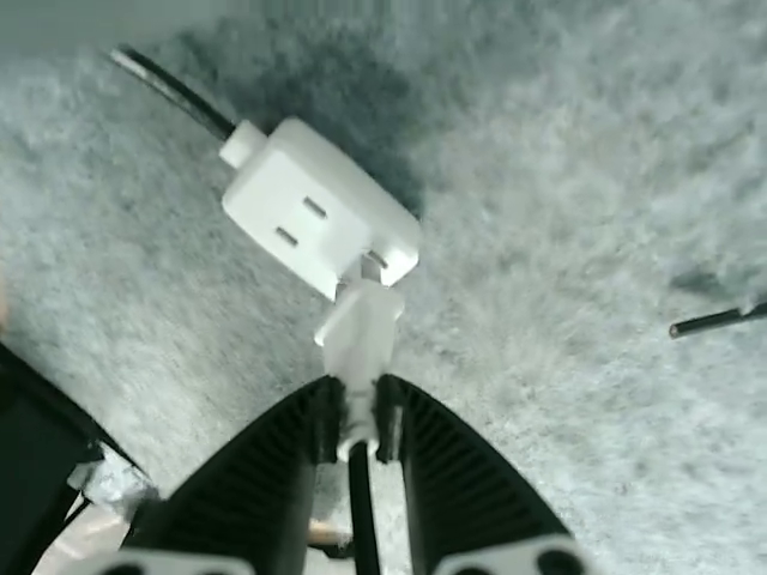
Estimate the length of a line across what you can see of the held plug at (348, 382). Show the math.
True size ≈ 4.0 cm
Opposite edges: (336, 451), (368, 279)
Apparent size = √((368 - 336)² + (451 - 279)²) = 175 px
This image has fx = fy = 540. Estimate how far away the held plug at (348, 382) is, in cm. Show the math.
Depth = focal length × true size / apparent size = 540 × 4.0 / 175 = 12.3 cm
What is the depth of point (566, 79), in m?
0.130
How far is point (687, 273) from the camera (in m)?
0.159
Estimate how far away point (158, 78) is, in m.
0.133
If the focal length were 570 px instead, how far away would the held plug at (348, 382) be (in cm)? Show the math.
Depth = focal length × true size / apparent size = 570 × 4.0 / 175 = 13.0 cm
